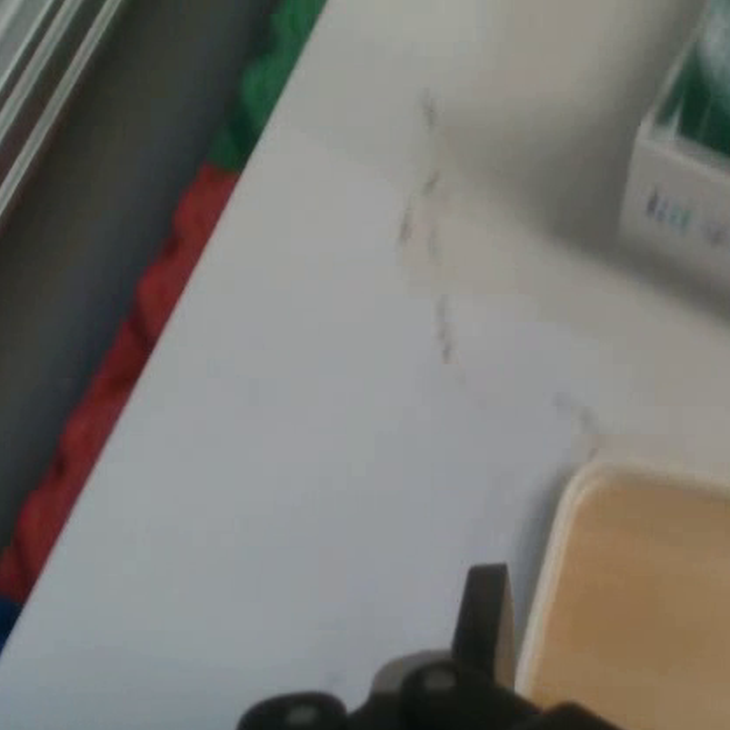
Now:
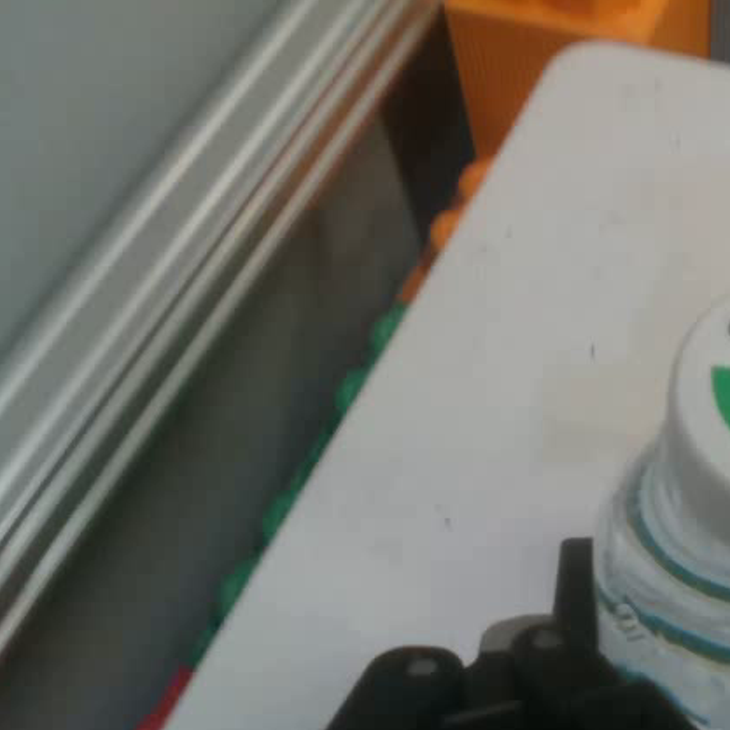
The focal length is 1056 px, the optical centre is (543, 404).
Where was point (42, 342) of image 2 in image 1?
out of view
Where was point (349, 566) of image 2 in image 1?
out of view
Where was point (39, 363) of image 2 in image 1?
out of view
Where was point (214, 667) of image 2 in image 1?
[319, 48]
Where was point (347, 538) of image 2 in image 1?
out of view
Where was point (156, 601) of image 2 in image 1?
[166, 111]
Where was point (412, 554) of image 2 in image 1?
out of view
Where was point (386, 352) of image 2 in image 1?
out of view
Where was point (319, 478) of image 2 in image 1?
out of view
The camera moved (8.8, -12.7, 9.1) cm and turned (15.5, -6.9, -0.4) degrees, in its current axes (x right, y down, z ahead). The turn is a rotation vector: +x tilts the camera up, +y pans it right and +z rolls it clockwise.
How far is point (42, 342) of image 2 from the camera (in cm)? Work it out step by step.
Match in image 1: out of view, so can't triangulate
Depth ≈ 55.4 cm
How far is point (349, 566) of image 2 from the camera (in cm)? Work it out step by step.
Match in image 1: out of view, so can't triangulate
Depth ≈ 43.0 cm
